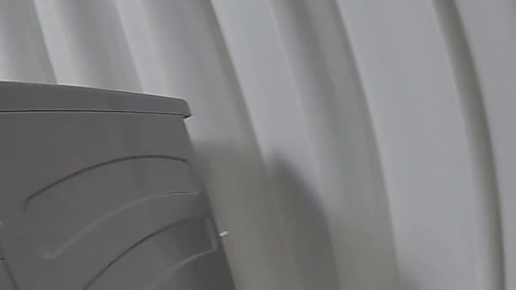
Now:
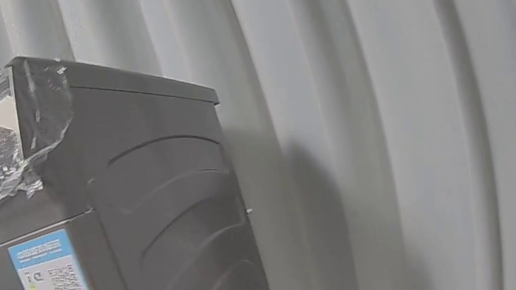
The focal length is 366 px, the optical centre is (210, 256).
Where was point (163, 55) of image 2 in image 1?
[139, 63]
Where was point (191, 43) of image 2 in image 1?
[167, 50]
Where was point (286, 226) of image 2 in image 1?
[269, 247]
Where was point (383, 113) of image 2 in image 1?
[375, 125]
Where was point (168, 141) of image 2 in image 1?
[116, 165]
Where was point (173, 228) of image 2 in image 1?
[116, 267]
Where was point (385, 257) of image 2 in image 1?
[376, 282]
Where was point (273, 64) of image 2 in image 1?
[254, 72]
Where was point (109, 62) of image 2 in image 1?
[82, 71]
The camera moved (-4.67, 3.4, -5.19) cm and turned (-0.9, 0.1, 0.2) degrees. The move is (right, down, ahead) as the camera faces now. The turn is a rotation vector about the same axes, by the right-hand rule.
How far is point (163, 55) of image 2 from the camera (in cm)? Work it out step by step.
Same point in image 1: (139, 63)
Lens distortion: too large to triangulate
Depth ≈ 72.3 cm
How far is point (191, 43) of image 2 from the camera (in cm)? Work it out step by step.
Same point in image 1: (167, 50)
Lens distortion: too large to triangulate
Depth ≈ 65.2 cm
